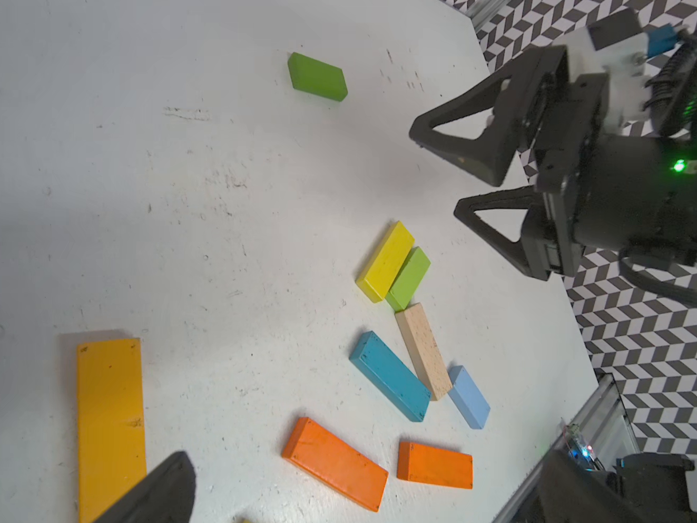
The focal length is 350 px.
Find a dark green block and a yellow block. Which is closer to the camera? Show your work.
Dark green block: at (316, 78), depth ≈ 36.9 cm
Yellow block: at (109, 364), depth ≈ 19.7 cm
Comparison: 19.7 < 36.9
Closer: yellow block
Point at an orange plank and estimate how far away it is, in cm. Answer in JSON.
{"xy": [330, 460], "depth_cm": 26.5}
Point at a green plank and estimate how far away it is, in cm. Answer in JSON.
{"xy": [414, 267], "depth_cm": 39.0}
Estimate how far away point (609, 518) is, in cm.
6.8
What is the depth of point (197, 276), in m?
0.253
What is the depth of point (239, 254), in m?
0.278
